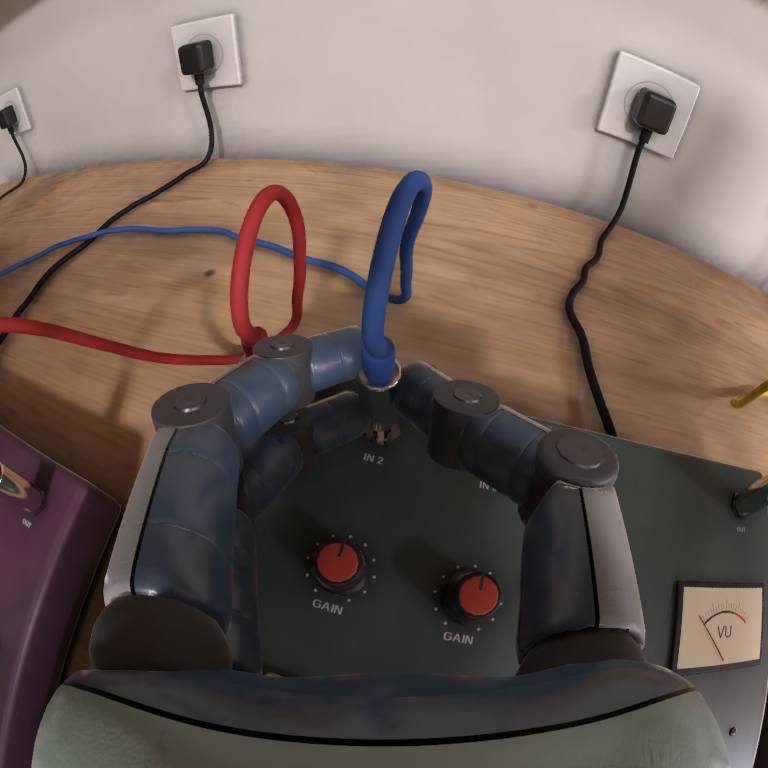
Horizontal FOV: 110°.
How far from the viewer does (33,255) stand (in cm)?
28.4

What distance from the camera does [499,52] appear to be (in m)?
0.253

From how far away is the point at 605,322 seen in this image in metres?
0.256

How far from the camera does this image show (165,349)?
229 millimetres

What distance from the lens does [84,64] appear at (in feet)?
0.962

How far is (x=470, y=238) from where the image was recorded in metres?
0.301

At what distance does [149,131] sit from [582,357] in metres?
0.552

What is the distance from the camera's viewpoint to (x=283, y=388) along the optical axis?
0.094 metres

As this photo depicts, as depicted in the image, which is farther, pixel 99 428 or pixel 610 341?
pixel 610 341

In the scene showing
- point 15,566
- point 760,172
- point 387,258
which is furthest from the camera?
point 760,172

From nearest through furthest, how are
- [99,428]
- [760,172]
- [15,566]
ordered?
[15,566], [99,428], [760,172]

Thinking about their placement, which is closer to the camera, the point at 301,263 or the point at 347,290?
the point at 301,263

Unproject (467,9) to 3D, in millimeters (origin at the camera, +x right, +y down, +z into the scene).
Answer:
(70, -316, 226)

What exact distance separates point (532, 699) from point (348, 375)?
9.5cm

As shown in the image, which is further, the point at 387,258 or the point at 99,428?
the point at 99,428

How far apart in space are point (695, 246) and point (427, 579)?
45.2cm

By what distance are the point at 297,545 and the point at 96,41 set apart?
0.597m

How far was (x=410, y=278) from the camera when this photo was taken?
0.571 feet

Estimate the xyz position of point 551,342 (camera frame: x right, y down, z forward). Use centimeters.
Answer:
(10.8, -2.7, 24.2)

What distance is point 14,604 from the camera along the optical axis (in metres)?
0.100

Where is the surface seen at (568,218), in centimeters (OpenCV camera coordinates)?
(17.8, -16.0, 33.4)

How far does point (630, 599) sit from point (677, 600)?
11.1 cm

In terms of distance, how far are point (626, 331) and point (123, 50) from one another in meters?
0.608
